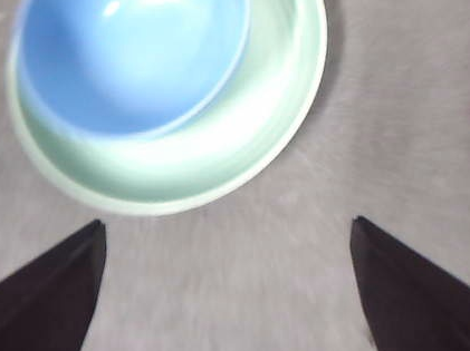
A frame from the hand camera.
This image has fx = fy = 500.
Question: The green plate at pixel [181, 171], relative to the gripper: left side or right side?
Answer: left

Question: I need to line up with the blue bowl at pixel [134, 15]. How far sideways?
Answer: left 63 mm

Question: To get the blue bowl at pixel [134, 15] straight ahead of the gripper, up or down in its camera view?
Answer: up

Question: How far away along the pointing direction is the green plate at pixel [181, 171] from the gripper fingertips?
Answer: 166 mm

